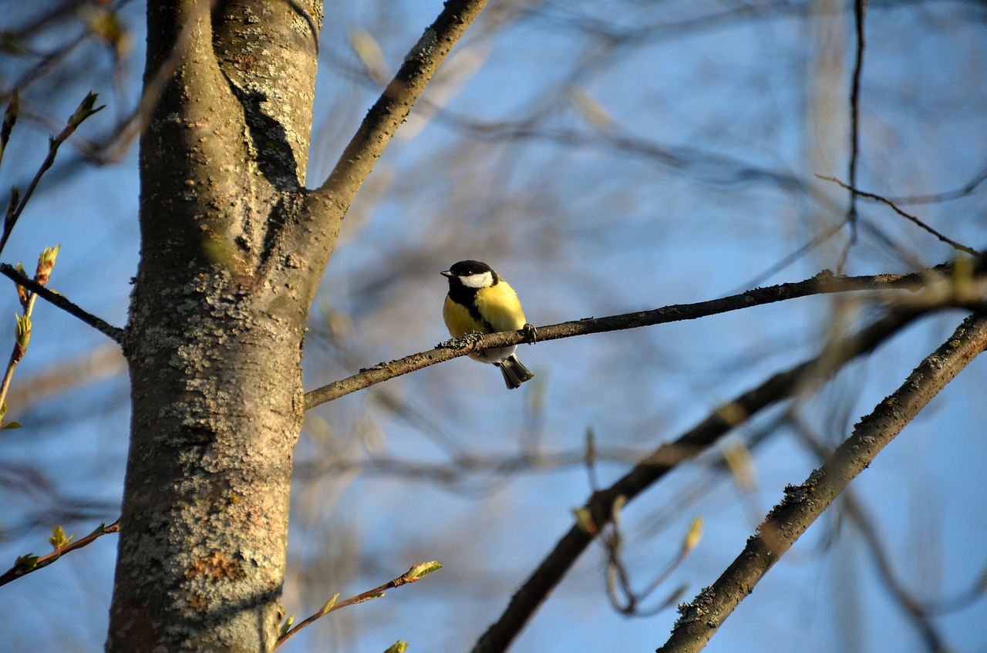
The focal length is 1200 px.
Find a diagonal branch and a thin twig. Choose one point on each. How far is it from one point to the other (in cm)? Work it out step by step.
Diagonal branch: at (631, 323), depth ≈ 93.0 cm
Thin twig: at (901, 214), depth ≈ 97.4 cm
Offset across the image ≈ 24.2 cm
Depth offset = 97.4 - 93.0 = 4.4 cm
Distance = sqrt(offset across the image^2 + depth offset^2) = sqrt(24.2^2 + 4.4^2) = 24.6 cm
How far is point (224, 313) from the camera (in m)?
0.854
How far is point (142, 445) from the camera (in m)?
0.834
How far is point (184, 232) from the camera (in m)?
0.873
